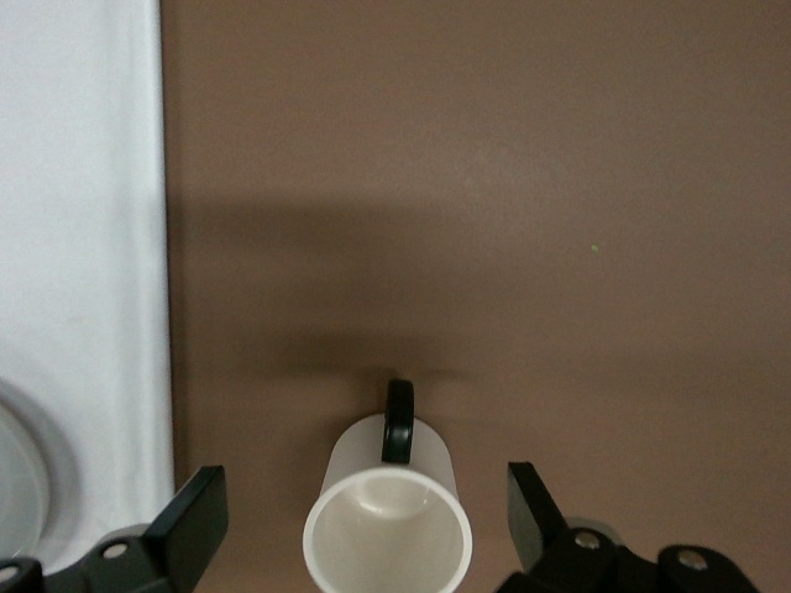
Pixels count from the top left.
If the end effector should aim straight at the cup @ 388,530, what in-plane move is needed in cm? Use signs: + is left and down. [-0.5, 12.9]
